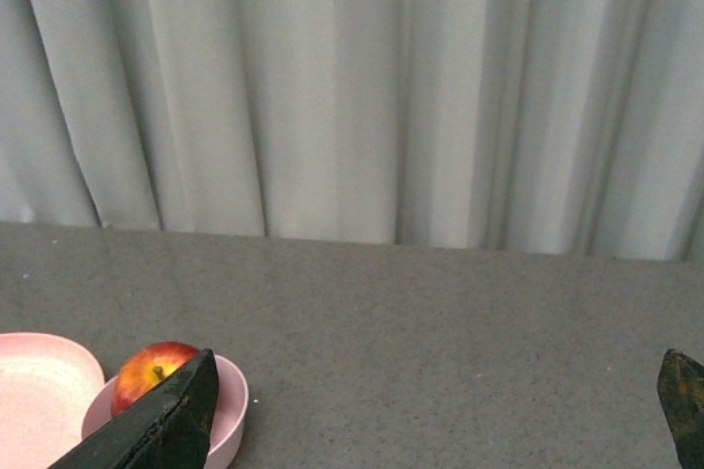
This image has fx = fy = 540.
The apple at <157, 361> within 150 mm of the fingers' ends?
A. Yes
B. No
B
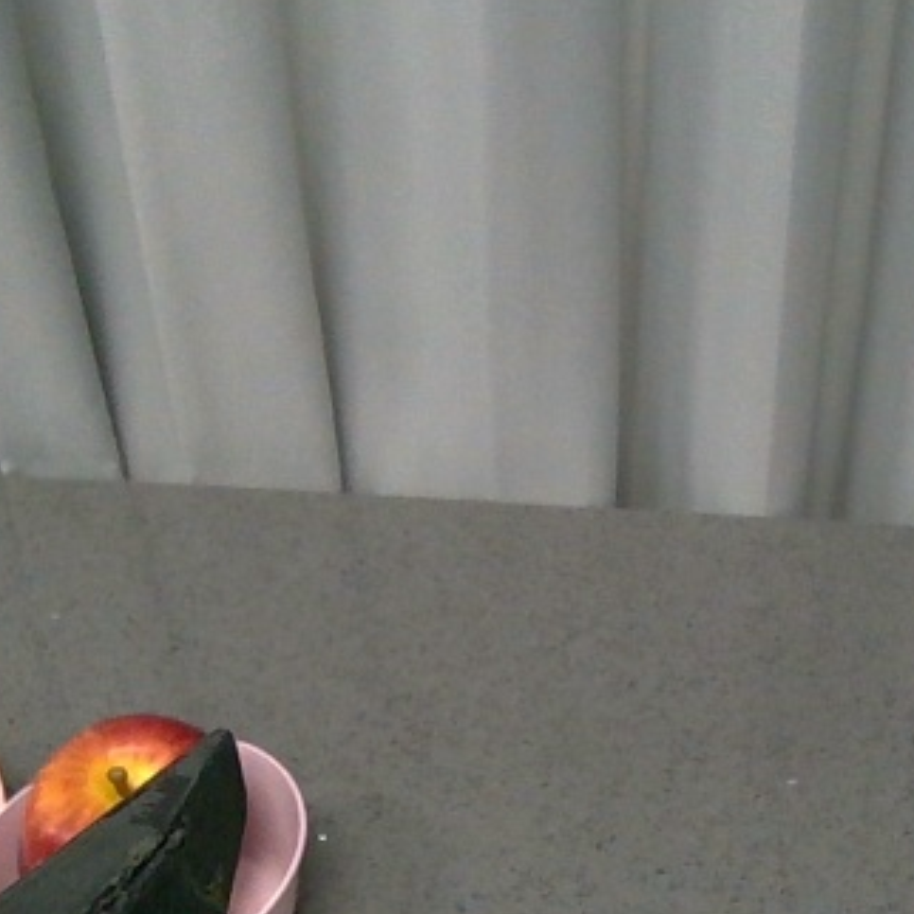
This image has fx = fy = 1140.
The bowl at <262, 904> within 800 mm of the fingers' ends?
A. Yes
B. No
A
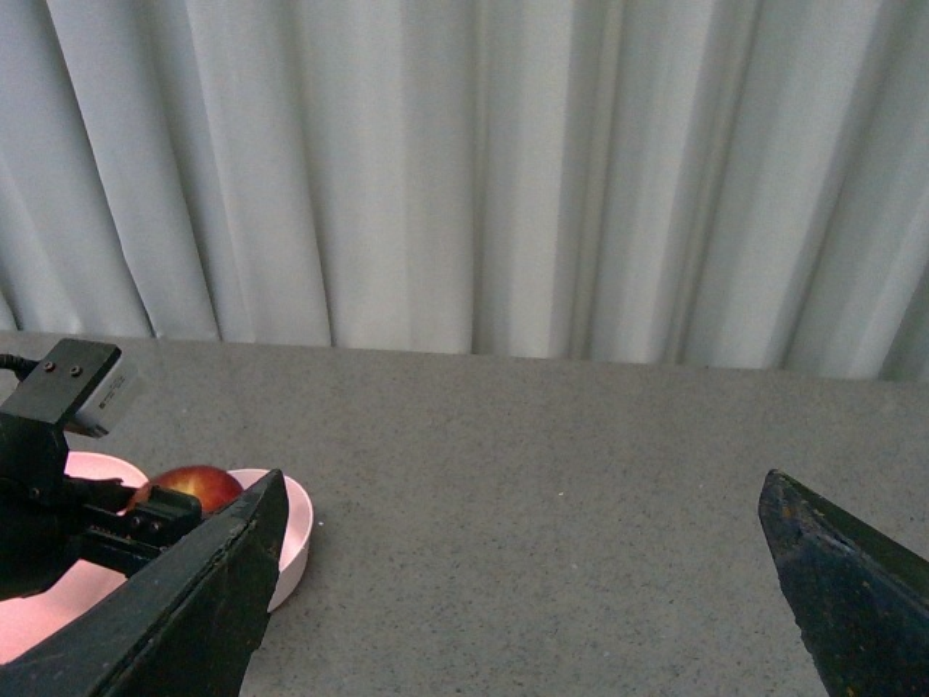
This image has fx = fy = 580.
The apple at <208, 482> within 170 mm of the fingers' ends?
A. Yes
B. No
B
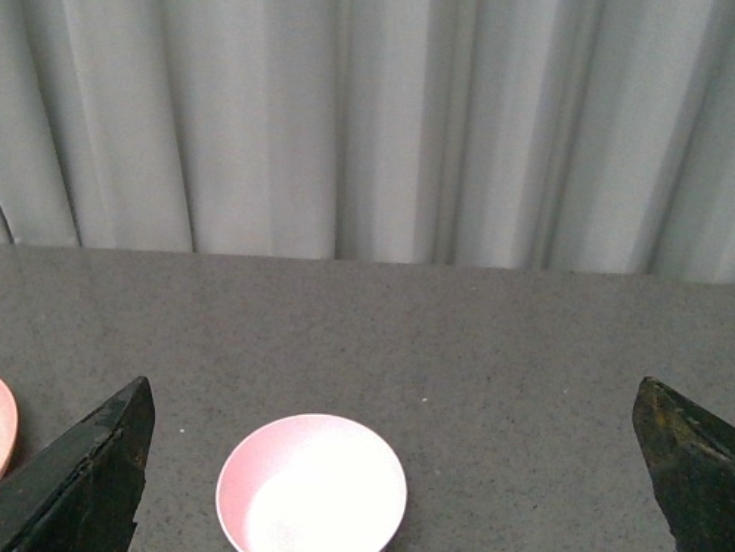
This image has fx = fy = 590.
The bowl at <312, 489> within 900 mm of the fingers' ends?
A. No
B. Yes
B
